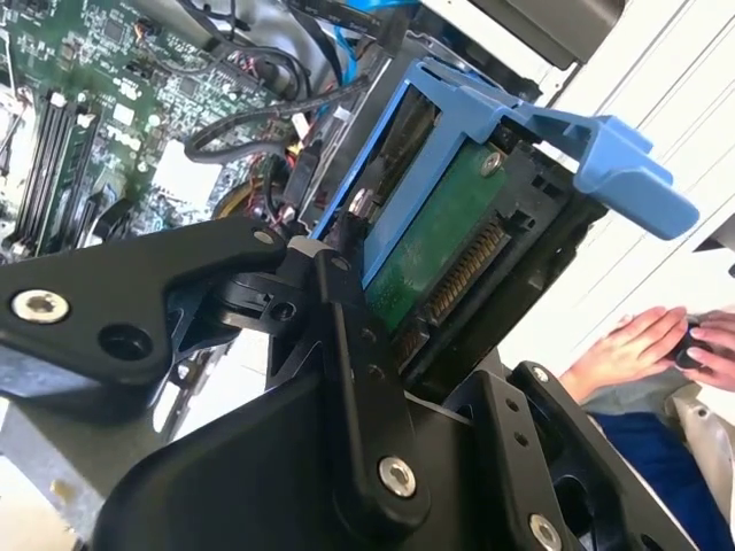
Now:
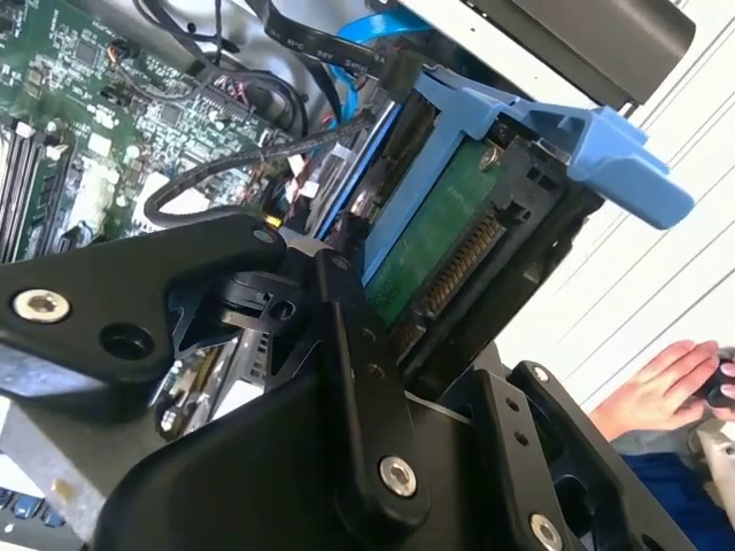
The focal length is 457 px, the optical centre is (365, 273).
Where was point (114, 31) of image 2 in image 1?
[139, 11]
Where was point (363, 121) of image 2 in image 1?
[362, 83]
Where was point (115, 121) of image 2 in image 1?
[138, 92]
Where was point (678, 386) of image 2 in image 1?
[651, 349]
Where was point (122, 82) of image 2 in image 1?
[145, 57]
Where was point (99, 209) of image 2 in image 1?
[121, 174]
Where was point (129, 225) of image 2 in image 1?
[148, 189]
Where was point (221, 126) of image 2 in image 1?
[233, 97]
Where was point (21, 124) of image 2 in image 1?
[55, 94]
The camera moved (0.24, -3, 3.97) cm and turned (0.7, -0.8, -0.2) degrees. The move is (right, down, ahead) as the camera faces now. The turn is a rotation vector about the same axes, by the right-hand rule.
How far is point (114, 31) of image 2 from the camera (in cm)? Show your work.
In image 1: (139, 11)
Lens distortion: small
With the camera's turn undone = (139, 11) rotated by (-0.7, 0.8, 0.2) degrees = (149, 19)
Parallax in x = 149 - 114 = 35 px
Pixels from centre = 149 - 365 = -216 px
Depth = (focal length × move right - pixels from centre × move ahead) / parallax = (457 × 0.24 - (-216) × 3.97) / 35 = (109.68 - (-857.52)) / 35 = 967.2 / 35 = 27.6 cm
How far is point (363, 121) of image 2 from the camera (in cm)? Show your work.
In image 1: (362, 83)
Lens distortion: small
With the camera's turn undone = (362, 83) rotated by (-0.7, 0.8, 0.2) degrees = (369, 90)
Parallax in y = 90 - 121 = -31 px
Pixels from centre = 90 - 273 = -183 px
Depth = (focal length × move down - pixels from centre × move ahead) / parallax = (457 × (-3) - (-183) × 3.97) / (-31) = (-1371 - (-726.51)) / (-31) = -644.49 / (-31) = 20.8 cm
